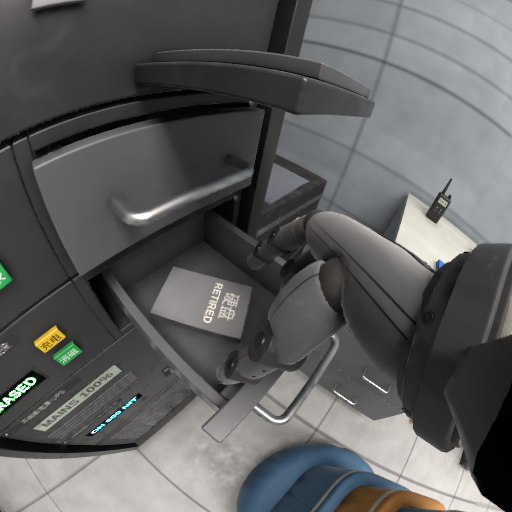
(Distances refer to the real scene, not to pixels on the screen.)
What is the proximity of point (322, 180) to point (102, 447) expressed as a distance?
123.9cm

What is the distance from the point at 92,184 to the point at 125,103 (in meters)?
0.063

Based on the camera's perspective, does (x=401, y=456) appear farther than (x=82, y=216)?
Yes

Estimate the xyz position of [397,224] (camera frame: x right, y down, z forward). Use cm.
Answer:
(48.6, -10.8, 68.4)

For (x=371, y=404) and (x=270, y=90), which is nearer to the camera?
(x=270, y=90)

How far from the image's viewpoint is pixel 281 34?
0.158m

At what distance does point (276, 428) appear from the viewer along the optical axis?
808mm

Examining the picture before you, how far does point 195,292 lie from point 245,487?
0.841 m

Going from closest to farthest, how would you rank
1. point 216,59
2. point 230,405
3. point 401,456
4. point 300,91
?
1. point 300,91
2. point 216,59
3. point 230,405
4. point 401,456

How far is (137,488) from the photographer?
1.625 ft

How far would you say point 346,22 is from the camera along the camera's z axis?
1.828 ft

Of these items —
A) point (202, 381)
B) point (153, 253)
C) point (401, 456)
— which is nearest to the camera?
point (202, 381)

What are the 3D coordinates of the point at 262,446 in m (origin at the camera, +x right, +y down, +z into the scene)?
(0.028, 0.808, 0.743)

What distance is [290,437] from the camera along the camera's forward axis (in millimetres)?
783

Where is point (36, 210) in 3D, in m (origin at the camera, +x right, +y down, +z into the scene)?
(-0.151, -0.031, 0.105)

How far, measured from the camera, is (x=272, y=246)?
176mm

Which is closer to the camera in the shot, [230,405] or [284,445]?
[230,405]

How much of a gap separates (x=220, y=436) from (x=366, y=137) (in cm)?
108.4

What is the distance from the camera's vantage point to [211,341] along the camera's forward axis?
25.0 centimetres

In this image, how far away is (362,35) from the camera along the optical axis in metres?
0.563

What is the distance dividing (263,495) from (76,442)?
60.7cm

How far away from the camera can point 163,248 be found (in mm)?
289

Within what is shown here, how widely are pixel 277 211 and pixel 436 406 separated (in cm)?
72.8
